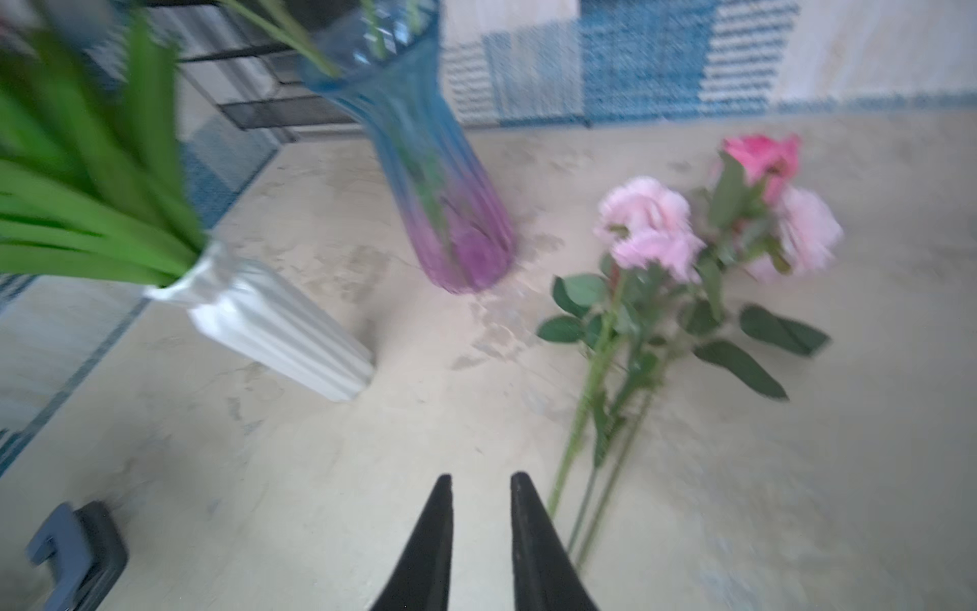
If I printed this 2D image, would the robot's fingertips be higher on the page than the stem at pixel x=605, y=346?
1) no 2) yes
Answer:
1)
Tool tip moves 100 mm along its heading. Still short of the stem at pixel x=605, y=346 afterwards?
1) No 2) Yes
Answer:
2)
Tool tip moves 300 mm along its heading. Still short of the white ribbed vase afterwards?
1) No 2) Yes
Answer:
1)
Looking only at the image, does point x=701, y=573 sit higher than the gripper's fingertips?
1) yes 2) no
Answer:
2)
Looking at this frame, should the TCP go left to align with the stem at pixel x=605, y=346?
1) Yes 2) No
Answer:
2)
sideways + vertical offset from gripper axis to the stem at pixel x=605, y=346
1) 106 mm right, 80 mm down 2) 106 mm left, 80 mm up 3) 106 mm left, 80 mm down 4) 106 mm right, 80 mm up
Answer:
1)
